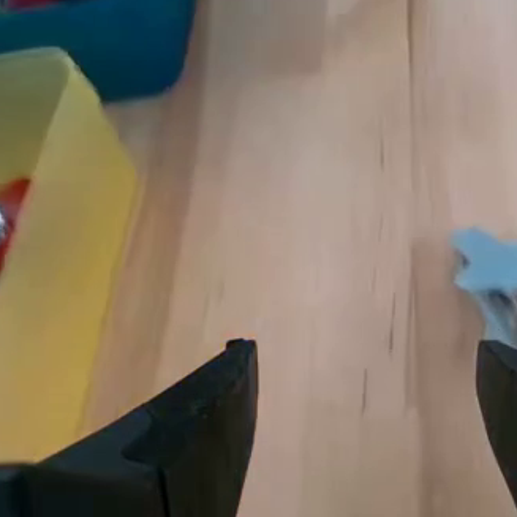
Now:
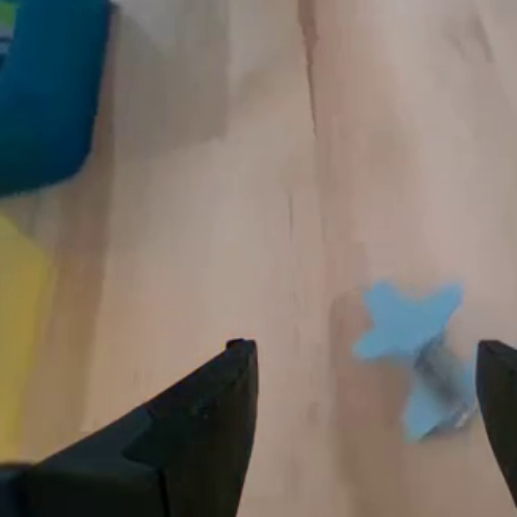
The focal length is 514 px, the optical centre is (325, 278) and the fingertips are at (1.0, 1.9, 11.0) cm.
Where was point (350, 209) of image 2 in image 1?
[439, 159]
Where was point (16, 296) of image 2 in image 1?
[113, 201]
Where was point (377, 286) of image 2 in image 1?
[466, 231]
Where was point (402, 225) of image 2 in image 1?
[489, 179]
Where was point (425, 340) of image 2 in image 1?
out of view
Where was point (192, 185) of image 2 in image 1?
[283, 118]
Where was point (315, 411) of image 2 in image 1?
[392, 339]
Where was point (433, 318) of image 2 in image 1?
out of view
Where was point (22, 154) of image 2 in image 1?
[129, 63]
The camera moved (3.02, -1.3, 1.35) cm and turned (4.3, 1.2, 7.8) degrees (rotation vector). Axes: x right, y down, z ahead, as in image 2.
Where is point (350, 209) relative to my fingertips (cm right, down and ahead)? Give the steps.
Match in image 1: (439, 159)
Lens distortion: small
With the camera's turn undone = (439, 159) rotated by (-4.3, -1.2, -7.8) degrees = (412, 186)
Disparity in x = 412 - 350 = 62 px
Pixels from centre = 412 - 325 = 87 px
Depth = (focal length · move right - pixels from centre · move ahead) / disparity = (514 · 3.02 - 87 · 1.35) / 62 = (1552.28 - 117.45) / 62 = 1434.83 / 62 = 23.1 cm
Right of the camera = (x - centre x) · depth / focal length = (350 - 325) · 23.1 / 514 = 1.1 cm
Down from the camera = (y - centre y) · depth / focal length = (209 - 278) · 23.1 / 514 = -3.1 cm
From the fingertips = (right, down, depth) - fingertips = (1.1, -3.1, 23.1) - (1.0, 1.9, 11.0) = (0.1, -5.0, 12.1) cm
Is that point where the fingertips would close? no
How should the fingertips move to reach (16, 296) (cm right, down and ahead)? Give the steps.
Match in image 1: (113, 201)
Lens distortion: small
With the camera's turn undone = (113, 201) rotated by (-4.3, -1.2, -7.8) degrees = (96, 270)
Disparity in x = 96 - 16 = 80 px
Pixels from centre = 96 - 325 = -229 px
Depth = (focal length · move right - pixels from centre · move ahead) / disparity = (514 · 3.02 - (-229) · 1.35) / 80 = (1552.28 - (-309.15)) / 80 = 1861.43 / 80 = 23.3 cm
Right of the camera ≈ -14.2 cm
Down from the camera ≈ 0.8 cm
From the fingertips = (right, down, depth) - fingertips = (-14.2, 0.8, 23.3) - (1.0, 1.9, 11.0) = (-15.2, -1.1, 12.3) cm
Is that point where the fingertips would close? no
